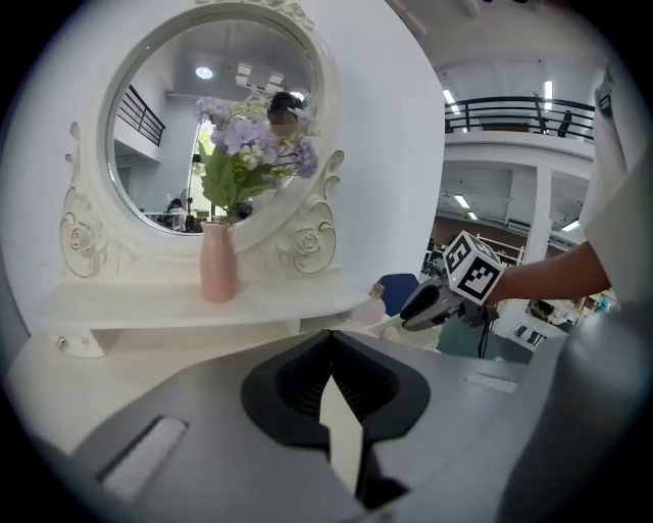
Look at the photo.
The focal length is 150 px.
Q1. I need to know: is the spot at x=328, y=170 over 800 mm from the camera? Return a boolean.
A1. False

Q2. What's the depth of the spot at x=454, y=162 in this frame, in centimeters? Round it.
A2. 209 cm.

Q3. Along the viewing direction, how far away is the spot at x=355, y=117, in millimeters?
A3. 340 mm.

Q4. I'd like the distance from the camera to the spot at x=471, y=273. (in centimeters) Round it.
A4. 17 cm.

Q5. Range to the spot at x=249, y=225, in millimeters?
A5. 267 mm.

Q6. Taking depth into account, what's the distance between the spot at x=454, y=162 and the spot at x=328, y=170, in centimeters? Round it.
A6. 327 cm.

